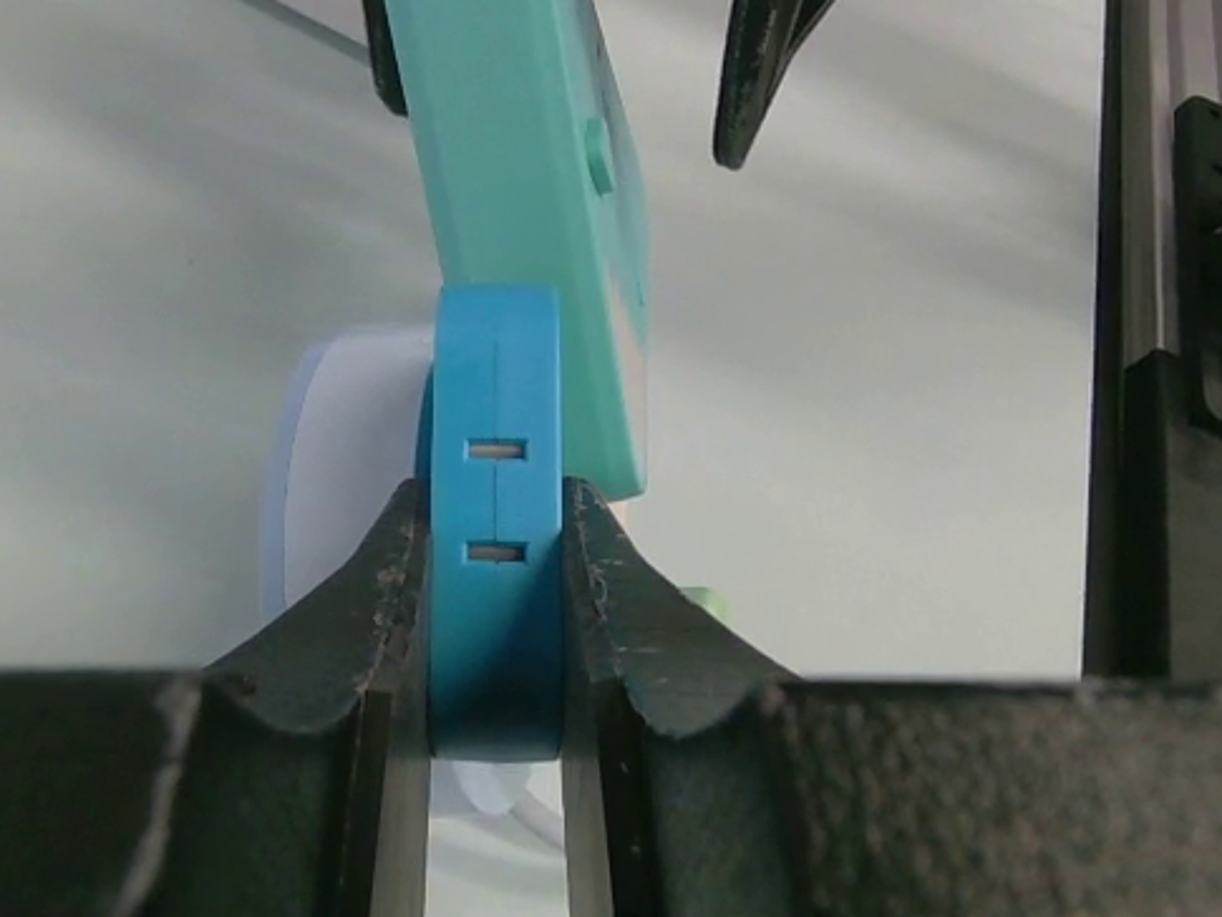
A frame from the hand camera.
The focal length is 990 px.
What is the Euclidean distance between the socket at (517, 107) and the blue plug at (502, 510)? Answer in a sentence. The vector from the socket at (517, 107) to the blue plug at (502, 510) has a length of 7.7 cm.
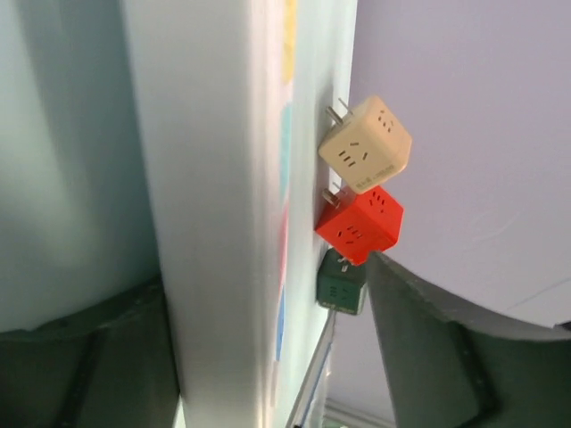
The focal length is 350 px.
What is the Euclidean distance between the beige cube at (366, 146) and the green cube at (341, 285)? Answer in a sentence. The vector from the beige cube at (366, 146) to the green cube at (341, 285) has a length of 18.5 cm.
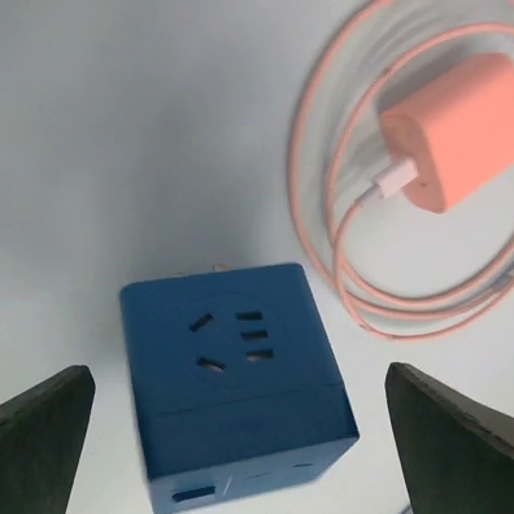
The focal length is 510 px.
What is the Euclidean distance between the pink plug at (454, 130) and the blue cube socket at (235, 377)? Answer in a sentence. The vector from the pink plug at (454, 130) to the blue cube socket at (235, 377) has a length of 11.9 cm.
